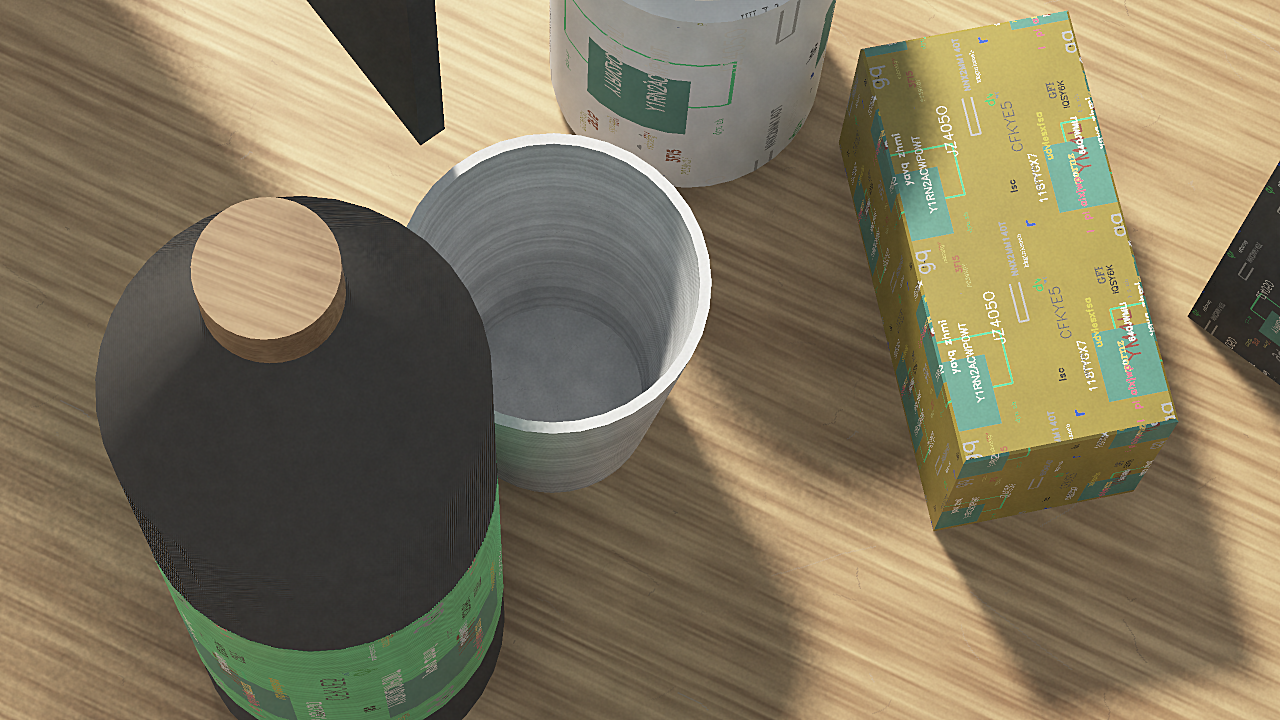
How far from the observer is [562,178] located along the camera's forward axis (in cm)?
91.2

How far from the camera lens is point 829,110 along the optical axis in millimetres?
1014

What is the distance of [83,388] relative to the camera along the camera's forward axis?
98.1 centimetres

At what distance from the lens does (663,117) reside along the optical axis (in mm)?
947

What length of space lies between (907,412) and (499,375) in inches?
4.73

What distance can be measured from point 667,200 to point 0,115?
23.2 centimetres

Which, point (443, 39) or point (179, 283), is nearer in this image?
point (179, 283)

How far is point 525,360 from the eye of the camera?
98.3 centimetres

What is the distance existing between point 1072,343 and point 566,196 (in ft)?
0.47

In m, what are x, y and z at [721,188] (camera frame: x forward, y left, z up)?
(1.005, -0.025, 0.052)

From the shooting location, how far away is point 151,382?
0.71 metres

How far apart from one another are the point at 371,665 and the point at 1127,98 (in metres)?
0.33

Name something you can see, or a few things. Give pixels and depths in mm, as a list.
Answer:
- box [1003,271]: 920 mm

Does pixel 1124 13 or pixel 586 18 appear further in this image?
pixel 1124 13

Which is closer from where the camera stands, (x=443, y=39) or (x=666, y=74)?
(x=666, y=74)

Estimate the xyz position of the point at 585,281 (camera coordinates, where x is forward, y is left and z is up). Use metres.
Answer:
(0.968, 0.016, 0.023)

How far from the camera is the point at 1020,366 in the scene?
2.993 feet

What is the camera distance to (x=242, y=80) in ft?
3.32
